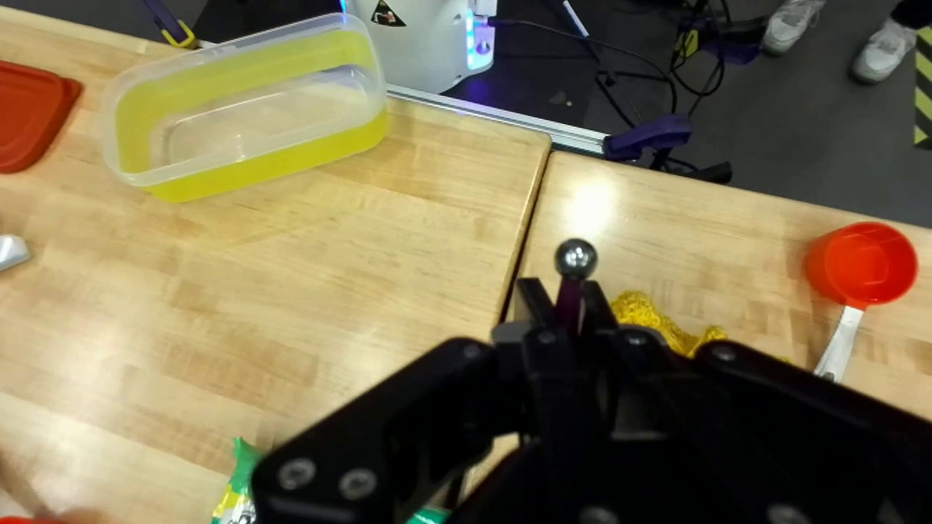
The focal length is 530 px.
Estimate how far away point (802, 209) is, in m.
0.458
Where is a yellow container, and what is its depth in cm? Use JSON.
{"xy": [244, 111], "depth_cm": 51.8}
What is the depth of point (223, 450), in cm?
41.6
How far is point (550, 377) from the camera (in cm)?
10.4
